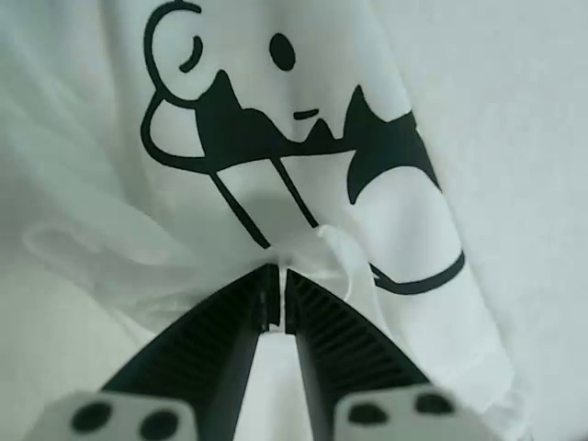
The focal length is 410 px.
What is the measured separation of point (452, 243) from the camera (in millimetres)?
143

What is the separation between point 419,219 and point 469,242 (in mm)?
23

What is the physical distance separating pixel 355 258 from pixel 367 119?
46 mm

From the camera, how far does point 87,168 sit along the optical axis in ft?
0.436

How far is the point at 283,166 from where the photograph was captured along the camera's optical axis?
13.5 centimetres

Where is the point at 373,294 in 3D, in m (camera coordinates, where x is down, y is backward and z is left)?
(0.026, -0.145, -0.025)

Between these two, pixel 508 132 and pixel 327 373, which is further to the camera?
pixel 508 132

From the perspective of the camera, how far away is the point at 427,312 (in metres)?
0.149

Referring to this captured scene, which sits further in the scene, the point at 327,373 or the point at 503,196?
the point at 503,196

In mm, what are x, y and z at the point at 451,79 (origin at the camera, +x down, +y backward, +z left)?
(-44, -129, -46)

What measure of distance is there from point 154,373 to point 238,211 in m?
0.064

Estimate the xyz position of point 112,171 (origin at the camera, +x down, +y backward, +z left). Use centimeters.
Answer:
(-1.6, -13.5, 6.1)

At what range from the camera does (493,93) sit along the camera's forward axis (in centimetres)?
13.1

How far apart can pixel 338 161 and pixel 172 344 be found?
74 millimetres

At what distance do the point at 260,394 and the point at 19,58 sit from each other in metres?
0.144

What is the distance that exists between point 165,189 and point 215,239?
0.076ft

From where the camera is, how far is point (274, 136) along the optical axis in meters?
0.132

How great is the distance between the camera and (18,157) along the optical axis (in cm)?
12.8

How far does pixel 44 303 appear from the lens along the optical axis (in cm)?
15.4

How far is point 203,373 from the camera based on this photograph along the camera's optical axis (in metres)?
0.086
